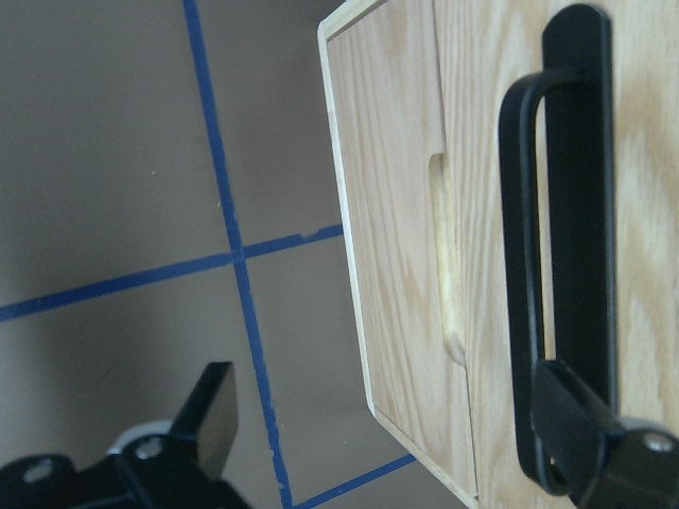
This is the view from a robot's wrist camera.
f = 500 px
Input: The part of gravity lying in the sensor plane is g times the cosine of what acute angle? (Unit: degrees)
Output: 66
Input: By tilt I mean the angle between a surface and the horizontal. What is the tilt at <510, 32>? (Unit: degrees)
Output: 89
